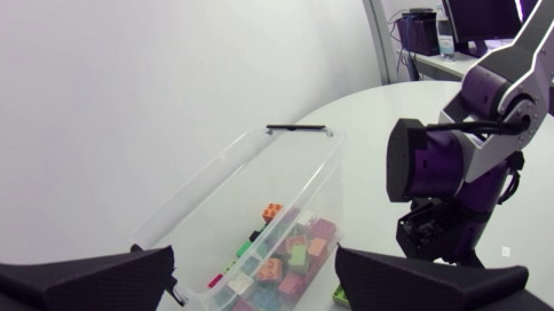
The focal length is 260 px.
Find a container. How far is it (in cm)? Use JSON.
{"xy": [250, 258], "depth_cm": 21.7}
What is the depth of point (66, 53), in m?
0.37
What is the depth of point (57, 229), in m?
0.43
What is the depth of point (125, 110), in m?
0.50
